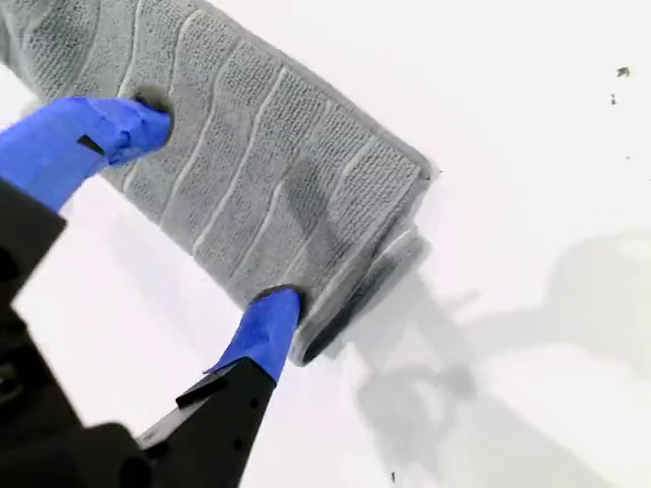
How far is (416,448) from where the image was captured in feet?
0.717

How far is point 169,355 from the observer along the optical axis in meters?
0.275

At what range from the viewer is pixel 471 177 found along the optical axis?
0.566ft

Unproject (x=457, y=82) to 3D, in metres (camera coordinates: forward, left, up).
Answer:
(0.164, -0.045, 0.057)

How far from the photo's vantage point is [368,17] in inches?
6.70

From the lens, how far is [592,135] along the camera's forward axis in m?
0.151

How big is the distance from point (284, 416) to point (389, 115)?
0.551 feet

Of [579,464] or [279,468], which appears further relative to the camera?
[279,468]

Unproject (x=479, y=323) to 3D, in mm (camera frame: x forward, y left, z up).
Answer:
(188, -61, -33)

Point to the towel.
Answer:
(276, 172)

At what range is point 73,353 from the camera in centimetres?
32.0

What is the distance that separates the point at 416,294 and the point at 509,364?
0.046 metres

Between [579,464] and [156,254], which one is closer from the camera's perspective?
[579,464]

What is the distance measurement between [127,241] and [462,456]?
205 millimetres

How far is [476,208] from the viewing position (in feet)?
0.574

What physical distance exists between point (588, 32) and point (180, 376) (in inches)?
10.26

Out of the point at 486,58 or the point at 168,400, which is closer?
the point at 486,58

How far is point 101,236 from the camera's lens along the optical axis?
26.7cm
